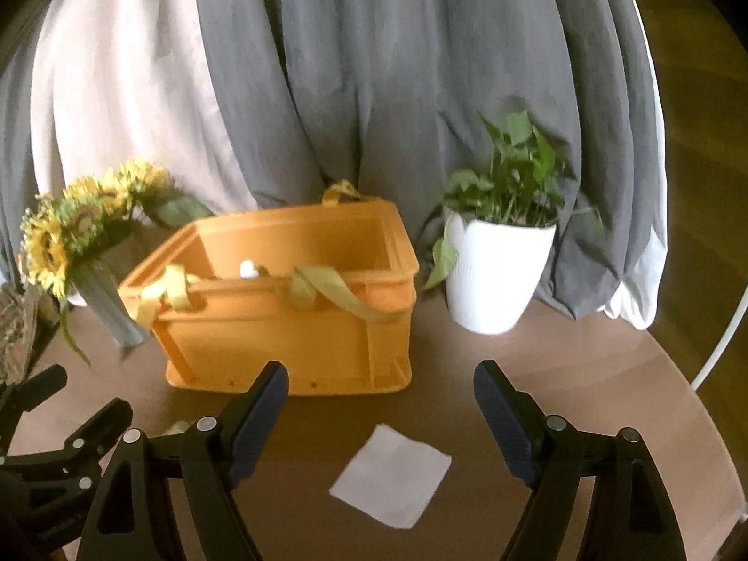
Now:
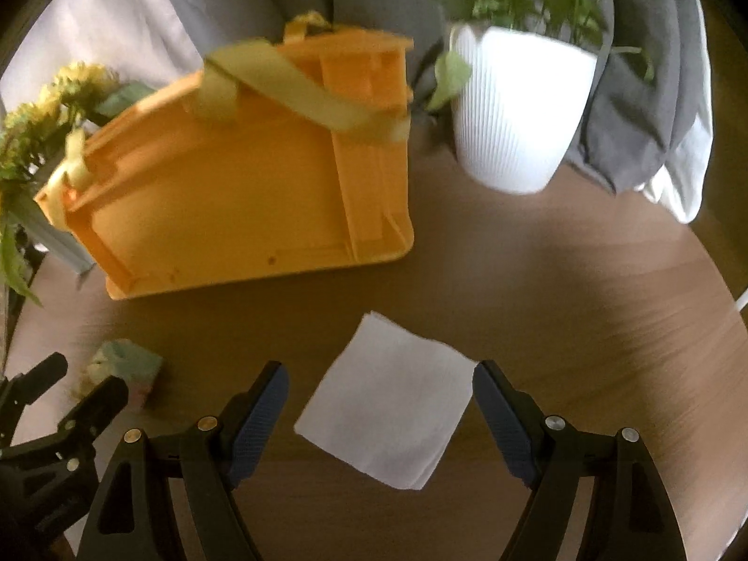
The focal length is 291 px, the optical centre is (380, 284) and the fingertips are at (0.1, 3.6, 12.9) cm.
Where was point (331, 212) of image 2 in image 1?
[359, 359]
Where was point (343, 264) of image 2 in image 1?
[363, 391]
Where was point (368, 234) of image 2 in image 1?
[381, 372]
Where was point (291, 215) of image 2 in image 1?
[332, 359]
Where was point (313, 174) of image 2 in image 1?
[350, 337]
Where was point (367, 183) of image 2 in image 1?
[383, 344]
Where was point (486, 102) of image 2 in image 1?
[469, 271]
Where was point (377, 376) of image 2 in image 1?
[385, 463]
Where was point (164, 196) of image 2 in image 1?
[240, 331]
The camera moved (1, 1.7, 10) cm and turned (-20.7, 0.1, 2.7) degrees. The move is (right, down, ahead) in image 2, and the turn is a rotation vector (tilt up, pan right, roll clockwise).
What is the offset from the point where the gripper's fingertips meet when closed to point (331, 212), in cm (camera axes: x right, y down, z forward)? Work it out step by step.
In image 1: (359, 359)
Lens distortion: too large to triangulate
Estimated depth: about 17.1 cm
Right of the camera = (x - centre x) * depth / focal length = (331 - 380) * 17.1 / 291 = -2.9 cm
Down from the camera = (y - centre y) * depth / focal length = (212 - 284) * 17.1 / 291 = -4.2 cm
From the fingertips = (right, down, depth) - fingertips = (-2.9, -4.2, 17.1) - (0.1, 3.6, 12.9) = (-3.0, -7.8, 4.2) cm
Would closing now pinch that exact spot? no
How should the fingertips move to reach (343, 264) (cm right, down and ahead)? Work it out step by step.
In image 1: (363, 391)
Lens distortion: small
Without the rotation = (363, 391) rotated by (20.7, -0.1, -2.7) degrees = (366, 282)
Shift in x = 366 - 343 = 23 px
Pixels from centre = 366 - 380 = -14 px
Depth = (focal length * move right - pixels from centre * move ahead) / shift = (291 * 1 - (-14) * 10) / 23 = (291 - (-140)) / 23 = 431 / 23 = 18.7 cm
Right of the camera = (x - centre x) * depth / focal length = (343 - 380) * 18.7 / 291 = -2.4 cm
Down from the camera = (y - centre y) * depth / focal length = (264 - 284) * 18.7 / 291 = -1.3 cm
From the fingertips = (right, down, depth) - fingertips = (-2.4, -1.3, 18.7) - (0.1, 3.6, 12.9) = (-2.5, -4.9, 5.8) cm
Would closing now pinch that exact spot? no
